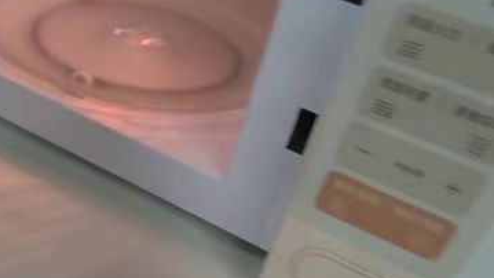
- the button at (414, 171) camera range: 23 centimeters
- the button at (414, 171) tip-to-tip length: 6 centimeters
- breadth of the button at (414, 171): 2 centimeters
